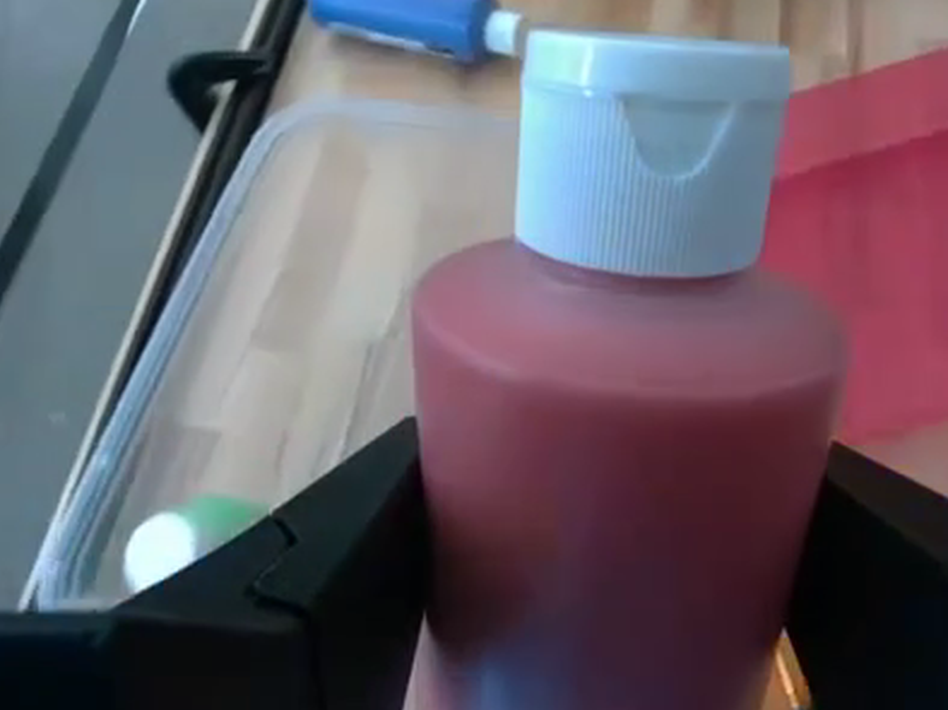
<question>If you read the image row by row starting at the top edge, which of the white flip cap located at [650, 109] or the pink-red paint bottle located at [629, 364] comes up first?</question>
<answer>the white flip cap</answer>
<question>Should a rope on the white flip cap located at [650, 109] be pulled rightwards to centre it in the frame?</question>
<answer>no</answer>
